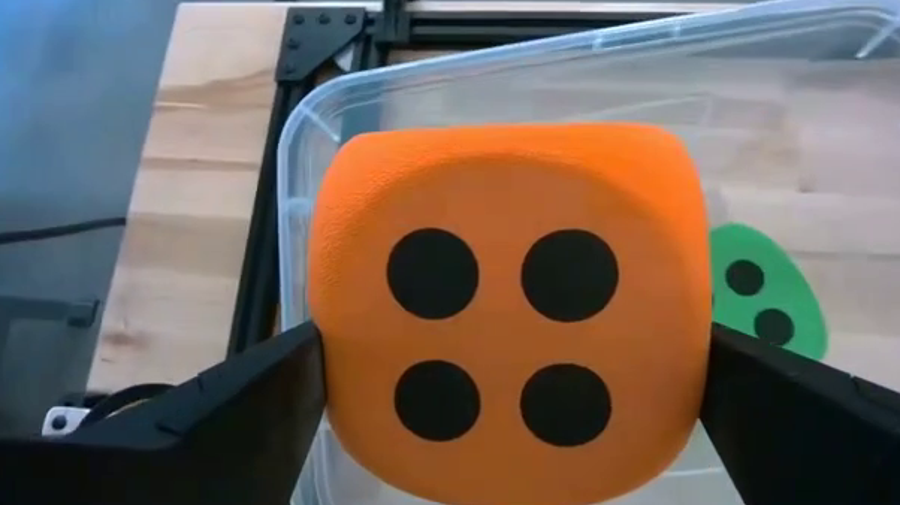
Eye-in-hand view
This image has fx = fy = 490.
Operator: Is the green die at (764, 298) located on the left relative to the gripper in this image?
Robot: no
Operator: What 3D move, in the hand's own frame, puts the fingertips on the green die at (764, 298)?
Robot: 0.128 m to the right, 0.041 m down, 0.104 m forward
